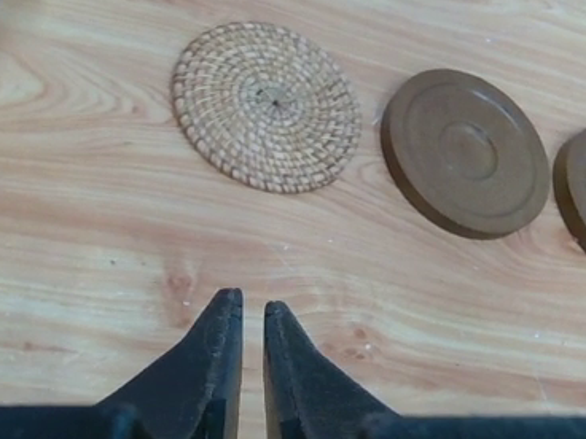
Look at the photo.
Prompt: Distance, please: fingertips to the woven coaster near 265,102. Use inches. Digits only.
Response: 8.2

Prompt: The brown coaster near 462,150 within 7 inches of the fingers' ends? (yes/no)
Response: No

